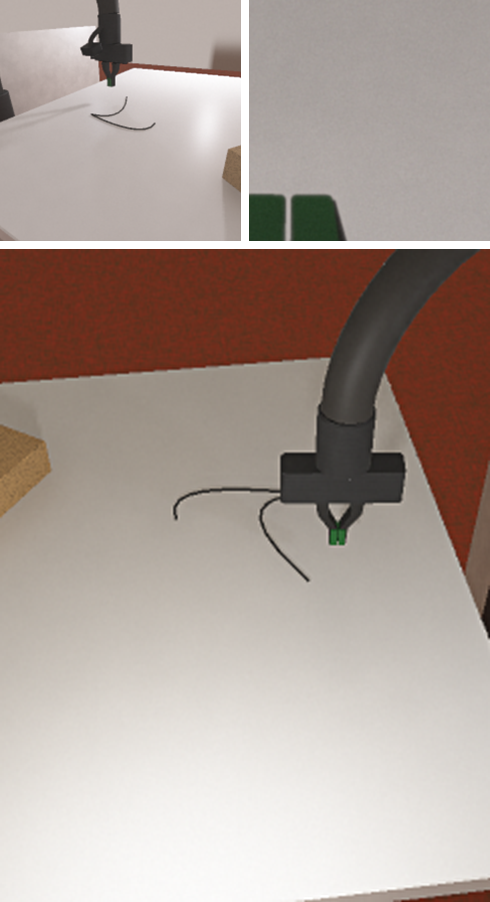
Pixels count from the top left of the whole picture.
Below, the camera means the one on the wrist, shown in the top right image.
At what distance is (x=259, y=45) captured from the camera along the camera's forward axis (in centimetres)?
14.7

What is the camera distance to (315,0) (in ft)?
0.47

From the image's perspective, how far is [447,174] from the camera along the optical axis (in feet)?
0.55

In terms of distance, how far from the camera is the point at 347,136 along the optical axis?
0.16m

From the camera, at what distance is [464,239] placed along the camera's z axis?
0.18m

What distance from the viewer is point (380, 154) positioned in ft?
0.54
